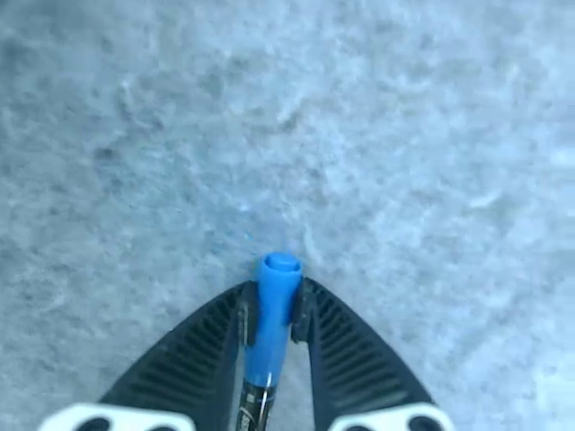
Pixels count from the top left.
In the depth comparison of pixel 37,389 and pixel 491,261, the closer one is pixel 491,261.
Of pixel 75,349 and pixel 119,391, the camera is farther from pixel 75,349.
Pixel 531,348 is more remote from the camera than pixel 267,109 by 0.028 m.
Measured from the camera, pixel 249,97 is 0.100 m away.
